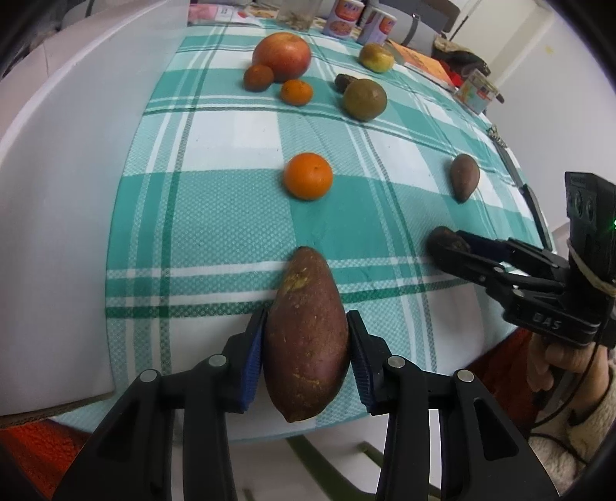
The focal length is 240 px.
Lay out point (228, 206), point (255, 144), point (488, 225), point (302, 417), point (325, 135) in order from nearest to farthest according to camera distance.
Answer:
point (302, 417), point (228, 206), point (255, 144), point (325, 135), point (488, 225)

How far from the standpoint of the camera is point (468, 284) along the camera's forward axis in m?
0.180

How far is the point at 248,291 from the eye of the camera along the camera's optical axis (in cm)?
12.7

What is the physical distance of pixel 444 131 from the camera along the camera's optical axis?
299mm

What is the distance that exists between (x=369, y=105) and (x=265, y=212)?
0.533 ft

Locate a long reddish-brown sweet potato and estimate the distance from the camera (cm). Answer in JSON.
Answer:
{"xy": [306, 335], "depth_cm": 9.2}

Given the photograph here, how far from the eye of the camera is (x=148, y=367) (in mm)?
95

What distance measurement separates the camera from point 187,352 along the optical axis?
10.5cm

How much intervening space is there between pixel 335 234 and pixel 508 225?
0.309 meters

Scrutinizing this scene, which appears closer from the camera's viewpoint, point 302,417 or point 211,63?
point 302,417

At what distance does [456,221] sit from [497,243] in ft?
0.187

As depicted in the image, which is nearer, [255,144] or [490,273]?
[490,273]

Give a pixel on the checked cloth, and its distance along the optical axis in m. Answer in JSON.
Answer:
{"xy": [231, 216], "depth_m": 0.141}

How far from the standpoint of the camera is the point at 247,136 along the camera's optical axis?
17.0 centimetres

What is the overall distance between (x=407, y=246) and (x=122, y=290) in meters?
0.196

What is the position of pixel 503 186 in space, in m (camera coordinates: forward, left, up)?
(0.311, -0.364, 0.126)

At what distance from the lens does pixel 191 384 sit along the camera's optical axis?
0.062 m

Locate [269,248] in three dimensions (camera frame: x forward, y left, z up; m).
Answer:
(0.140, 0.021, 0.004)

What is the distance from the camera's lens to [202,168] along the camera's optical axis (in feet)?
0.486
